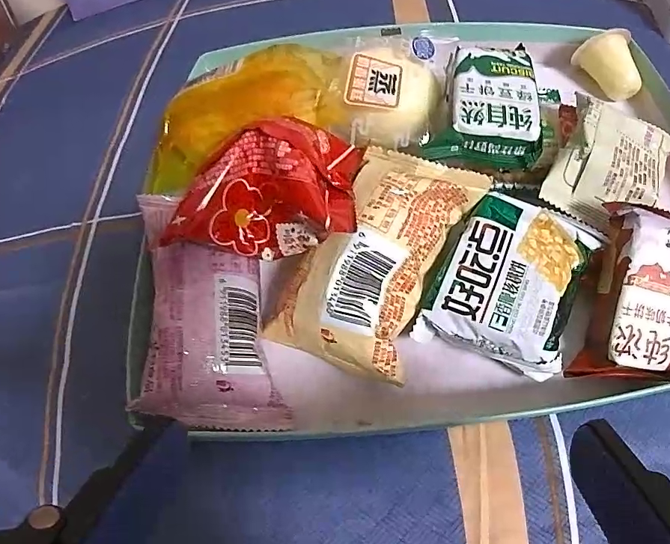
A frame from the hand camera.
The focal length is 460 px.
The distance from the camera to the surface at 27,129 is 12.7 inches.
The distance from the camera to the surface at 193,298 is 6.6 inches.
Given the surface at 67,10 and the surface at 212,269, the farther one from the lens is the surface at 67,10.
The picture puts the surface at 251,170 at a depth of 6.5 inches.
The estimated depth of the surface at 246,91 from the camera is 7.8 inches.
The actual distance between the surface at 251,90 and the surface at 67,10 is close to 18.1 inches.
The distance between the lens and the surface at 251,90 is 7.8 inches.
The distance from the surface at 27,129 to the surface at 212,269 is 11.5 inches.
